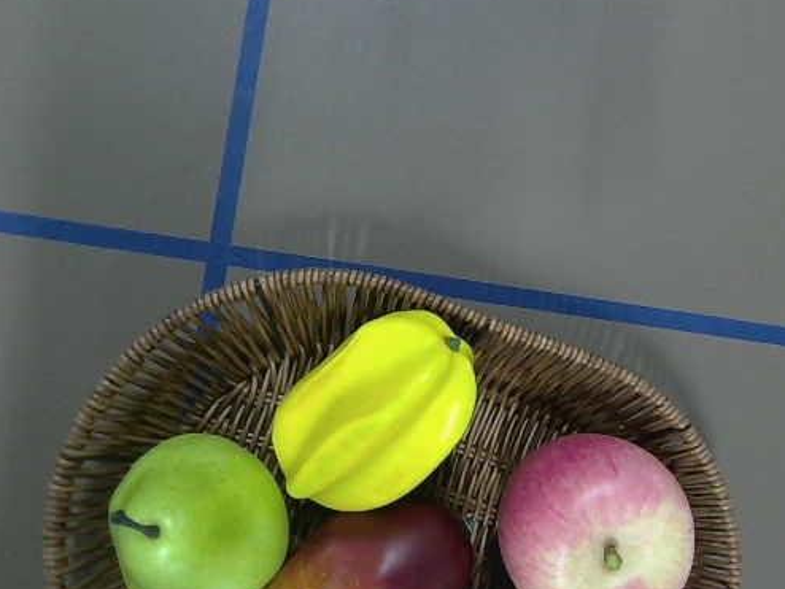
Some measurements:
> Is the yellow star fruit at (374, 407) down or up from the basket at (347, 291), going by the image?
down
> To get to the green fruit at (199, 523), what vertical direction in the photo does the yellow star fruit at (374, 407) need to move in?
down
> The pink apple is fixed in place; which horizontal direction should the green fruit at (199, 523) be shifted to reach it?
right
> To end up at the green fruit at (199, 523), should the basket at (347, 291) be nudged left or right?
left
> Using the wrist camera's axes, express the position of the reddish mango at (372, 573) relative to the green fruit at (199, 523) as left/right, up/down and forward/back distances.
66 millimeters right, 27 millimeters down, 15 millimeters forward
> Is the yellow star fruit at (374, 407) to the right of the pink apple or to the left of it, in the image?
left
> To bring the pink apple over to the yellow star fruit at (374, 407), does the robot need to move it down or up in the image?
up
